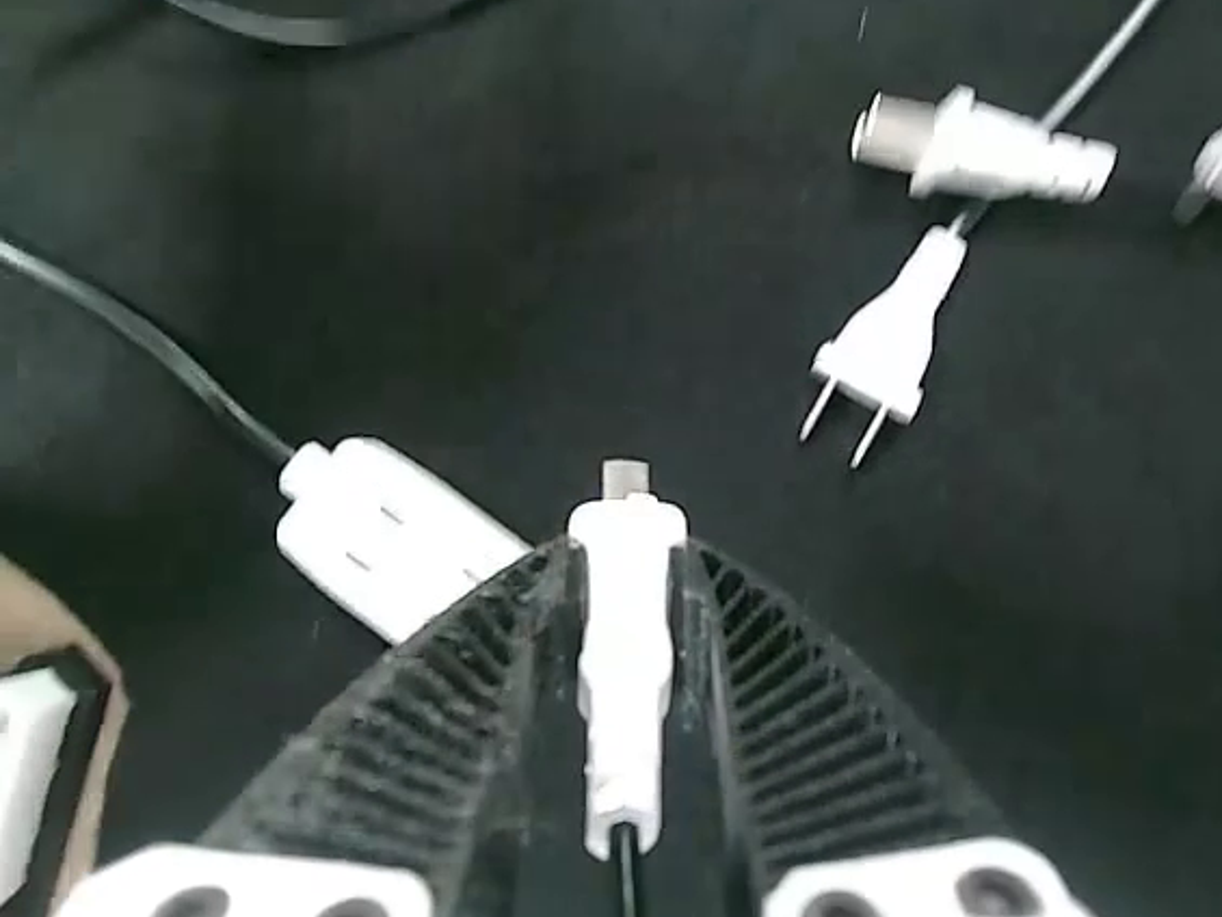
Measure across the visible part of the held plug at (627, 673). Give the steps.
True size ≈ 4.8 cm
Endpoints: (627, 461), (627, 822)
Size in pixels = 822 − 461 = 361 px
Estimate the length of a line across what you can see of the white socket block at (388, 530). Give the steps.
True size ≈ 3.2 cm
Endpoints: (336, 600), (431, 475)
Size in pixels = √((431 − 336)² + (600 − 475)²) = 157 px
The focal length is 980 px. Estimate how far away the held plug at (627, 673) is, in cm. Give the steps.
Distance from the camera = focal length × true size / size in pixels = 980 × 4.8 / 361 = 13.0 cm
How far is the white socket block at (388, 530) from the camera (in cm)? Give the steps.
Distance from the camera = focal length × true size / size in pixels = 980 × 3.2 / 157 = 20.0 cm
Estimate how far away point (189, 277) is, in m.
0.222
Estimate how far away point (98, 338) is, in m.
0.222
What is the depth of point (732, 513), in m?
0.221
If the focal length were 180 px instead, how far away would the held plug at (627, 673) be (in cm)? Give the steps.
Distance from the camera = focal length × true size / size in pixels = 180 × 4.8 / 361 = 2.4 cm
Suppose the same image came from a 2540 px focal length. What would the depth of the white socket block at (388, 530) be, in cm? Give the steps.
Distance from the camera = focal length × true size / size in pixels = 2540 × 3.2 / 157 = 51.8 cm
